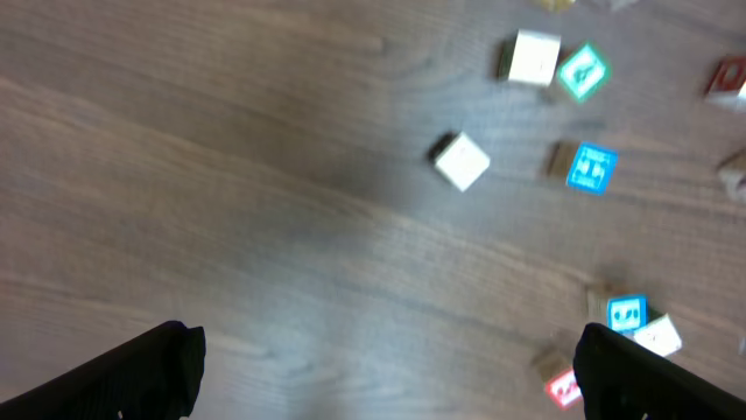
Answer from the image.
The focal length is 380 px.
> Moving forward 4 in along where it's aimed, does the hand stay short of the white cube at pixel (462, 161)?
yes
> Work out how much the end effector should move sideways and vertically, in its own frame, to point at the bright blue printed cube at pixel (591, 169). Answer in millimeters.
Move the gripper 159 mm to the right and 22 mm down.
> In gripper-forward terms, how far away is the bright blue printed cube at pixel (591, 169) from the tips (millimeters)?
It's 191 mm.
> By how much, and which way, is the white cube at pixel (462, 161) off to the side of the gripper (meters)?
Approximately 0.06 m to the right.
